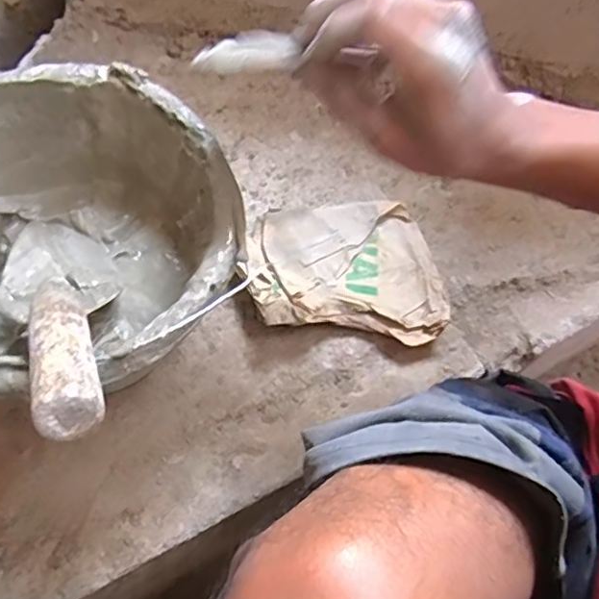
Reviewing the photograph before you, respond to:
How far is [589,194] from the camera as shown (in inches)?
15.72

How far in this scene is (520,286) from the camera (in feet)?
1.982

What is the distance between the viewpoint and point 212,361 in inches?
20.92

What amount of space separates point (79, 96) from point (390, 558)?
0.386 meters

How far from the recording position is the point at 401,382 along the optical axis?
54.1 cm

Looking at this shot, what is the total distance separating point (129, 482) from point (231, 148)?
358 millimetres

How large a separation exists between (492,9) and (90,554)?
61.5cm

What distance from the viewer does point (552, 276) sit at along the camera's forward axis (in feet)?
2.004

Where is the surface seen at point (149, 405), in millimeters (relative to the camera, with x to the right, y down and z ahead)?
(-129, 93, 511)

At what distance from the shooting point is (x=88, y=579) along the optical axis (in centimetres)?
44.1

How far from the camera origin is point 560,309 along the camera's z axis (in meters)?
0.602

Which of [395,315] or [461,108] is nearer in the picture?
[461,108]

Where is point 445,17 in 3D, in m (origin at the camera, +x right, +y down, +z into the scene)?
(0.076, -0.146, 0.335)

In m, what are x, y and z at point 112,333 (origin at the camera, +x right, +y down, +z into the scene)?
(-0.140, 0.027, 0.447)

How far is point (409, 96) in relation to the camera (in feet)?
1.124

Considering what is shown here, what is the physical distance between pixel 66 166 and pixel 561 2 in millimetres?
479

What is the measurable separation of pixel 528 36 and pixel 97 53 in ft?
1.517

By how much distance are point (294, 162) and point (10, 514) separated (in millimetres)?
424

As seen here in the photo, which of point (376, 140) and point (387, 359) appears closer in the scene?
point (376, 140)

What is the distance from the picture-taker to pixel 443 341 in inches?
22.57
